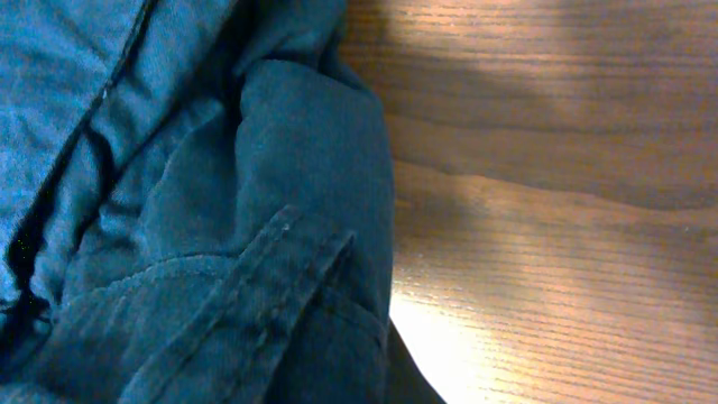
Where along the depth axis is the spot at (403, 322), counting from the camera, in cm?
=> 19.6 cm
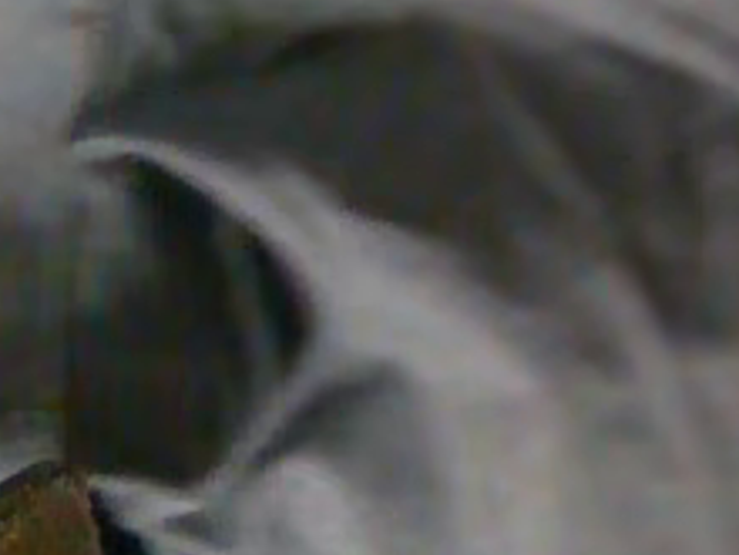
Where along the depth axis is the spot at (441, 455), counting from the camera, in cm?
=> 23.3 cm
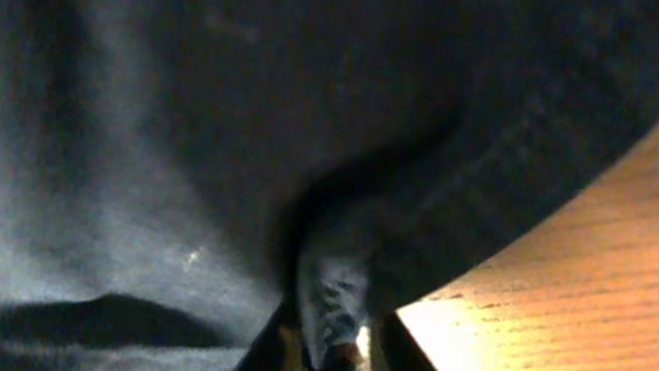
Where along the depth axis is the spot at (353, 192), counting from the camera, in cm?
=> 8.9 cm
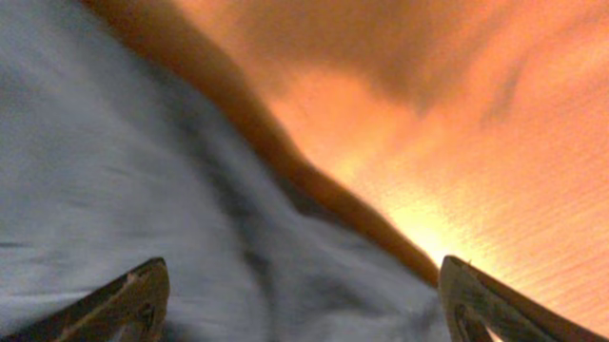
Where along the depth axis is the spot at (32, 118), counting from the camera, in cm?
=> 17.9 cm
